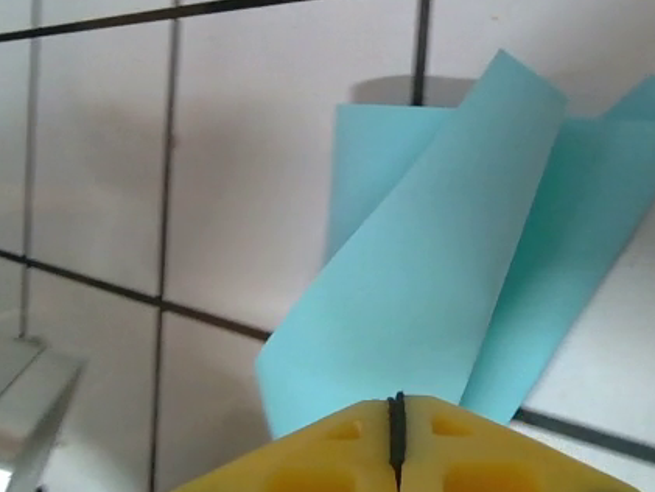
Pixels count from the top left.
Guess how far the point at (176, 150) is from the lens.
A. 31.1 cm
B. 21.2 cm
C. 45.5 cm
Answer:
B.
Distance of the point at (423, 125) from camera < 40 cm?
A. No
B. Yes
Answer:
B.
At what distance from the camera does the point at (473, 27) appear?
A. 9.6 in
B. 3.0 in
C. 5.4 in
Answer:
C.
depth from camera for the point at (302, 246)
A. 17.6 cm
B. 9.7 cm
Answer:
A.
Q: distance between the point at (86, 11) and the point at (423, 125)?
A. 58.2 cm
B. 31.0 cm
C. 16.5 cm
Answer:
C.
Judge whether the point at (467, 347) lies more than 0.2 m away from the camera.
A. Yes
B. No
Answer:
B.
